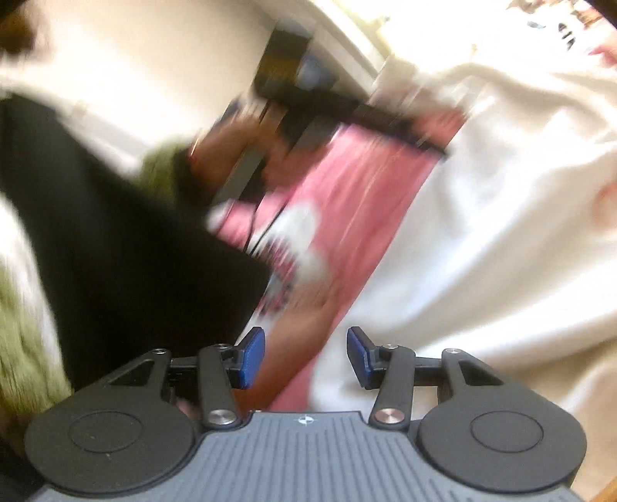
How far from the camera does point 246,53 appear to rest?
138.8 cm

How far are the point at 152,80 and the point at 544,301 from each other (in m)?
1.856

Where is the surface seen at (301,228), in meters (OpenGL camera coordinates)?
(-0.007, 0.051, -0.419)

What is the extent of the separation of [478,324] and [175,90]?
1766 mm

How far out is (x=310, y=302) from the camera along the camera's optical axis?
322mm

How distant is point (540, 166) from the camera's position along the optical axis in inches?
7.04

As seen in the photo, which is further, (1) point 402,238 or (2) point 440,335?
(1) point 402,238

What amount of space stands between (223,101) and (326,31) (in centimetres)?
72.9

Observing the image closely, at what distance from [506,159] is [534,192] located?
5.4 cm

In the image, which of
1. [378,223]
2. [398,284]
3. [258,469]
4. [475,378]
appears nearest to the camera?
[258,469]

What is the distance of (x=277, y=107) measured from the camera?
20.5 centimetres

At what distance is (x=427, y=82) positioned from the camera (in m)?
0.314

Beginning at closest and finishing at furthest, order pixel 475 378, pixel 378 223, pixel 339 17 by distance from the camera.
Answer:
pixel 475 378 → pixel 378 223 → pixel 339 17

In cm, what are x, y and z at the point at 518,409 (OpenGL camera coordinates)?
(5.2, -3.6, -4.9)

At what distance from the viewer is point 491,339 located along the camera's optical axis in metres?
0.162

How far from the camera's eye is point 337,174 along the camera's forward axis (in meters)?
0.424

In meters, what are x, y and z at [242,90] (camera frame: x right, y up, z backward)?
(-0.385, 1.038, -1.473)

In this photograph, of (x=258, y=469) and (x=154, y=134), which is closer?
(x=258, y=469)

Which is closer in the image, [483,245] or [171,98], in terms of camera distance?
[483,245]

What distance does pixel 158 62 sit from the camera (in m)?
1.206

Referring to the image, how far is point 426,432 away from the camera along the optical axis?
4.9 cm

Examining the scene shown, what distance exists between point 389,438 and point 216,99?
178.7cm

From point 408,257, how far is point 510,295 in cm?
10.5
